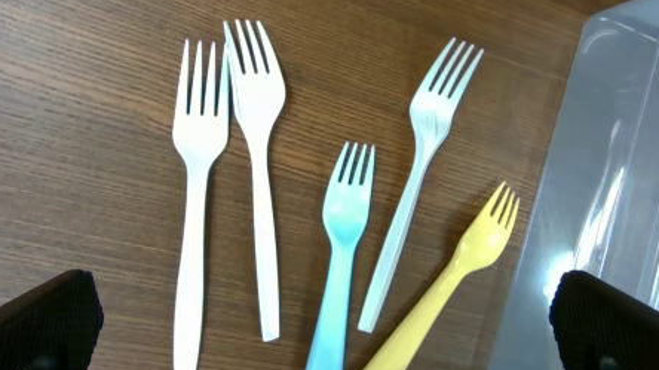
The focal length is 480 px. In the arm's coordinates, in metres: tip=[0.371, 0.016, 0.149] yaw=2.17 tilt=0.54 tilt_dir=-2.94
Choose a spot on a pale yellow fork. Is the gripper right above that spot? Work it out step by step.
Pale yellow fork: at (483, 242)
Spot straight below the gripper: (259, 200)
Error right in the picture: about 0.125 m
Error up in the picture: about -0.026 m
Picture right, in the arm's axes = (cos(yaw), sin(yaw)) = (cos(2.17), sin(2.17)) = (-0.564, 0.826)
Picture up, in the arm's axes = (-sin(yaw), cos(yaw)) = (-0.826, -0.564)
Move = error right * picture right + error up * picture up = 0.125 * (-0.564, 0.826) + (-0.026) * (-0.826, -0.564) = (-0.049, 0.118) m
New position = tip + move = (0.371, 0.016) + (-0.049, 0.118) = (0.322, 0.134) m
Length of the move = sqrt((-0.049)^2 + 0.118^2) = 0.128 m
Lined up (within 0.02 m)? 0.128 >= 0.02, so no
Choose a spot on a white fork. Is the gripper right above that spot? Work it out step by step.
White fork: at (199, 131)
Spot straight below the gripper: (259, 200)
Error right in the picture: about -0.031 m
Error up in the picture: about 0.034 m
Picture right, in the arm's axes = (cos(yaw), sin(yaw)) = (cos(2.17), sin(2.17)) = (-0.564, 0.826)
Picture up, in the arm's axes = (-sin(yaw), cos(yaw)) = (-0.826, -0.564)
Move = error right * picture right + error up * picture up = -0.031 * (-0.564, 0.826) + 0.034 * (-0.826, -0.564) = (-0.011, -0.045) m
New position = tip + move = (0.371, 0.016) + (-0.011, -0.045) = (0.360, -0.029) m
Length of the move = sqrt((-0.011)^2 + (-0.045)^2) = 0.046 m
Lined up (within 0.02 m)? 0.046 >= 0.02, so no
